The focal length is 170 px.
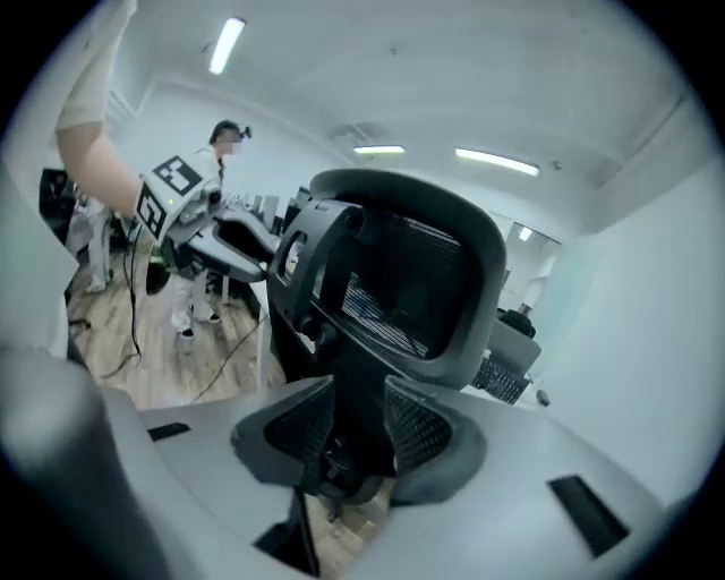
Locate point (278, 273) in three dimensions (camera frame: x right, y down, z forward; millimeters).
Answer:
(-88, -17, 167)

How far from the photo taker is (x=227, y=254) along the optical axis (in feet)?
0.527

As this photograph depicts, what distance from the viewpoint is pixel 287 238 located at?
16.5 centimetres

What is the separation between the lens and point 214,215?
0.551ft

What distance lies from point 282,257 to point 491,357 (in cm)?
77.0

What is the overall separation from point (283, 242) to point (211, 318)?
179.3 centimetres

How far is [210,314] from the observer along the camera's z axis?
1298mm

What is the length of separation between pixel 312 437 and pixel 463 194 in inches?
111.94

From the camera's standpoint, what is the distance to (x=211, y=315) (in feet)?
4.283

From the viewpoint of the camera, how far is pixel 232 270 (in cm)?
16.5

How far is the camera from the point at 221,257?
156 mm

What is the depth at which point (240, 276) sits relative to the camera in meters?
0.172

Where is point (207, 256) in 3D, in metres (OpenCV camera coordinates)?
(-0.168, -0.037, 0.146)

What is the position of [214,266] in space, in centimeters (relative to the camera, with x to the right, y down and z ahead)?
(-16.8, -2.7, 15.7)

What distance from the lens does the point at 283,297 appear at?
6.08 inches
